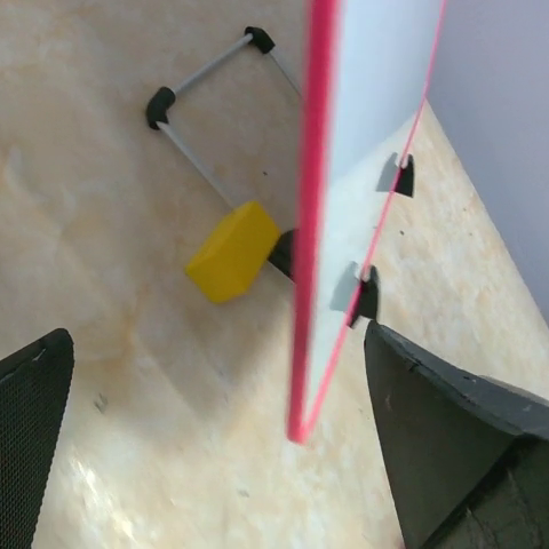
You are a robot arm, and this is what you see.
Advance the TCP 10 centimeters along its approach direction: would it remain short of the yellow block located at (235, 249)?
No
